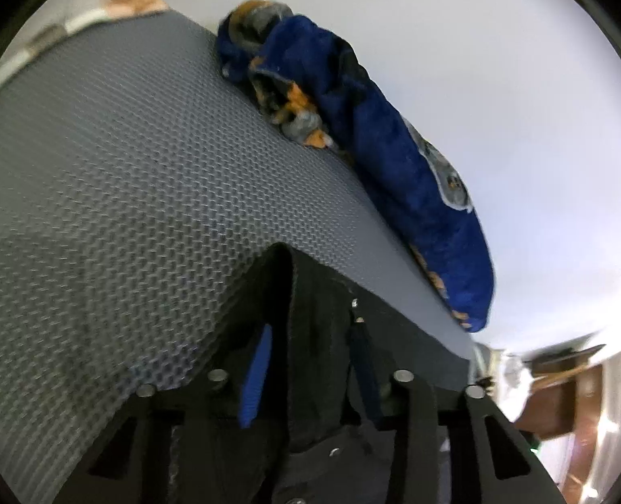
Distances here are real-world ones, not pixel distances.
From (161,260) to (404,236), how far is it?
0.29 meters

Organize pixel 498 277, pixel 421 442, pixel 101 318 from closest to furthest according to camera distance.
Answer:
pixel 421 442
pixel 101 318
pixel 498 277

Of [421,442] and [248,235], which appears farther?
[248,235]

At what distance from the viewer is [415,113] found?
282mm

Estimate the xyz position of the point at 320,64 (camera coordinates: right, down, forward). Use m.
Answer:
(0.009, -0.162, 0.170)

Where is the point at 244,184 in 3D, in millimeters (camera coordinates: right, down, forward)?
(-39, -41, 143)

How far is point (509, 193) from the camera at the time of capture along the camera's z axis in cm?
33.6

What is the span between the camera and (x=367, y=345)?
9.2cm

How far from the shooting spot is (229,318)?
0.385ft

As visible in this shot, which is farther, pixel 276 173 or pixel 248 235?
pixel 276 173

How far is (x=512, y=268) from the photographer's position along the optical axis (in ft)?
1.59

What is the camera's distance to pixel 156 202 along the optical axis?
3.94 inches

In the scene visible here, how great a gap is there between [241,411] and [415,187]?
0.887ft

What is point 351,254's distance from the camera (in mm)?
211

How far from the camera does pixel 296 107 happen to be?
0.19m

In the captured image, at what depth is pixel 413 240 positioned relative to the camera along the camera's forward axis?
12.35 inches

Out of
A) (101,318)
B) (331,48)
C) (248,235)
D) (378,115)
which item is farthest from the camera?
(378,115)

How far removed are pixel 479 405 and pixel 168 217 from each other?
0.15 metres

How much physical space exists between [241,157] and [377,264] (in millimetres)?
164

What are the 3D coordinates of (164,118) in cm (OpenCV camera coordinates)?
(-8.2, -7.6, 10.8)

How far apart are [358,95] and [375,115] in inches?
1.01

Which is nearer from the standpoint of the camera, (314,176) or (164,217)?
(164,217)

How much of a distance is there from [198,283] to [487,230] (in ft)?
1.69
